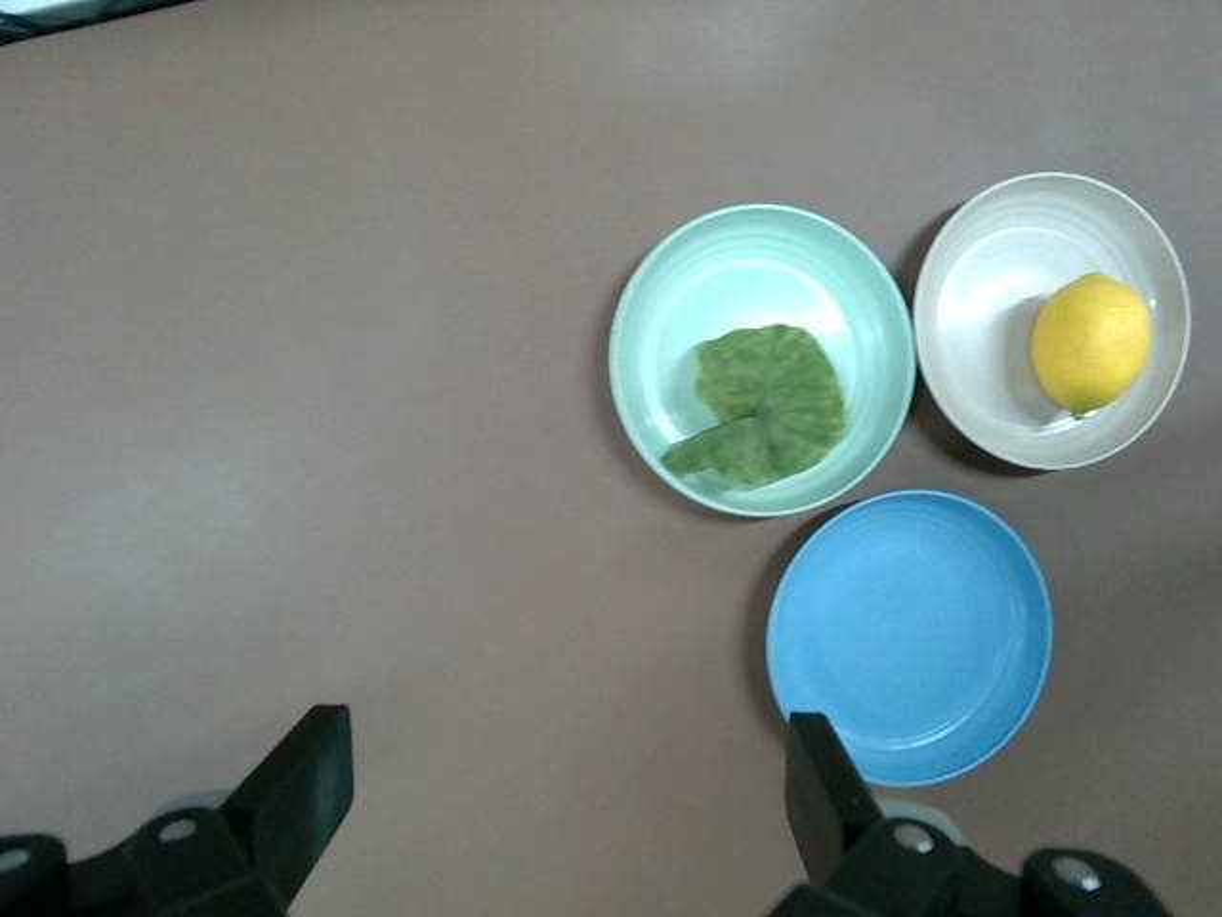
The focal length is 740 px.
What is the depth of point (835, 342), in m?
0.501
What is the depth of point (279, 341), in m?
0.468
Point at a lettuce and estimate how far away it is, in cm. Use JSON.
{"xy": [768, 402], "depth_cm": 49.2}
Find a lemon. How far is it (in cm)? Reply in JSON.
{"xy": [1091, 339], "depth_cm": 46.8}
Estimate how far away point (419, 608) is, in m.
0.481
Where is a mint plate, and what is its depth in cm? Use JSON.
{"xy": [667, 308], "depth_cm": 48.6}
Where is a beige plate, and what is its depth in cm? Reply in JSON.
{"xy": [993, 270], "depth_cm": 51.1}
